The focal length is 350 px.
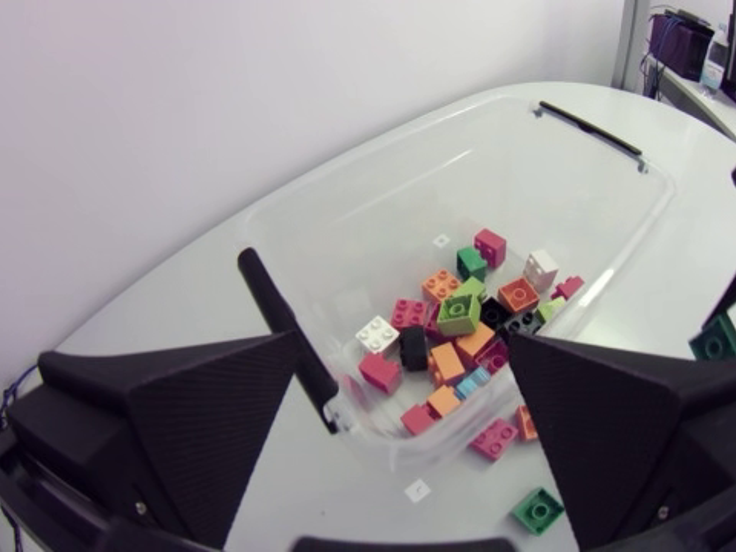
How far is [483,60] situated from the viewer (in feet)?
2.078

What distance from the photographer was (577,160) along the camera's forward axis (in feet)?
0.833

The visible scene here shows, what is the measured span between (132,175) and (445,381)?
1.540ft

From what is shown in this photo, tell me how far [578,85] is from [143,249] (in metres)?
0.994

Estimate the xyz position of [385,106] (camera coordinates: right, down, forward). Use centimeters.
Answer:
(2.7, -30.7, 57.9)

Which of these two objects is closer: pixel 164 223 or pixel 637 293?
pixel 637 293

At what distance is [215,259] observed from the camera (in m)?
0.465

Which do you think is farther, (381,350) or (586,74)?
(586,74)

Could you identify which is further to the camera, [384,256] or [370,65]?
[370,65]

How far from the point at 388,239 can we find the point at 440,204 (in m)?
0.060

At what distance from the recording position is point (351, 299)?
318mm

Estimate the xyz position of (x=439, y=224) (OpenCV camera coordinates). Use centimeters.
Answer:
(6.8, -4.9, 32.4)

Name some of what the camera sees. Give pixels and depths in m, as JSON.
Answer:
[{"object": "container", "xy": [586, 146], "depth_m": 0.237}]

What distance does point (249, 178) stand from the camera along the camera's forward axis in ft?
1.689

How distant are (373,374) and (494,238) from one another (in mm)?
194

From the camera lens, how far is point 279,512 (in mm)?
254

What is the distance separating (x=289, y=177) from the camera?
1.829ft

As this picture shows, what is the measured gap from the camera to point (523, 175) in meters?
0.318
